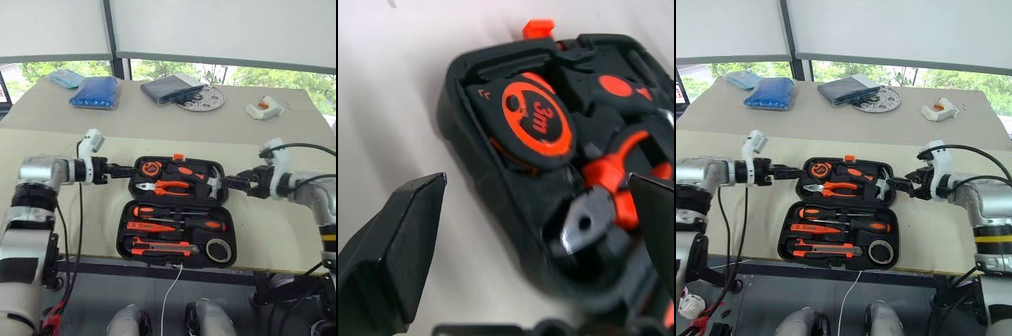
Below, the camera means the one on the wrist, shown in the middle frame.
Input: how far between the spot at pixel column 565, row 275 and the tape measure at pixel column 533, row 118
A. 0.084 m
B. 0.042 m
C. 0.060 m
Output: A
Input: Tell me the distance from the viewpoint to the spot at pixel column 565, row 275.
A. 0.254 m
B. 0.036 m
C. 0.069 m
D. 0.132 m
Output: D
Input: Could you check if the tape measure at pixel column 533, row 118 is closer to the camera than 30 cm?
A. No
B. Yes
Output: B
